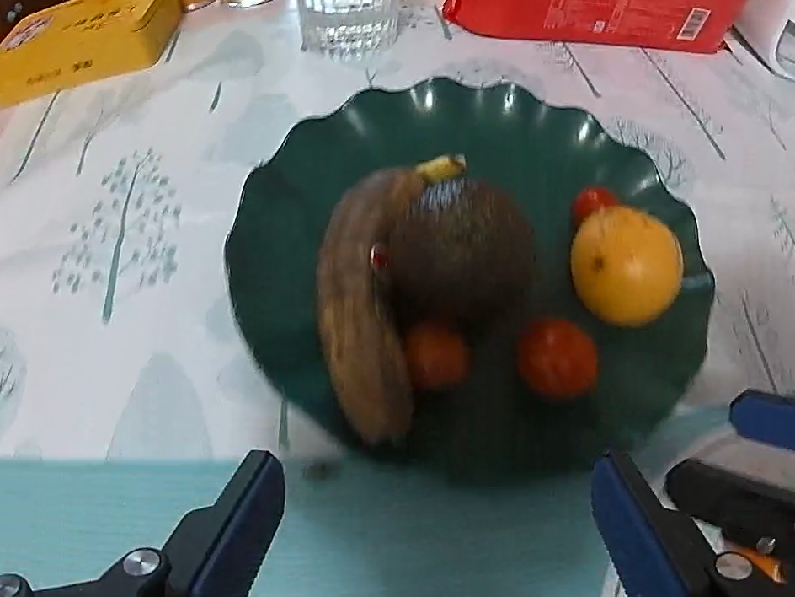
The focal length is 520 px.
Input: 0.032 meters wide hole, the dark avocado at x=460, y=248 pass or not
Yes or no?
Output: no
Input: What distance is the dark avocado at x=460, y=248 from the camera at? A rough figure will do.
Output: roughly 0.19 meters
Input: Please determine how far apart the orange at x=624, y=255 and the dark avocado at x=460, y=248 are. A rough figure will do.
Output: roughly 0.08 meters
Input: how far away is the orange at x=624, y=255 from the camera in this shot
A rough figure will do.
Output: roughly 0.21 meters
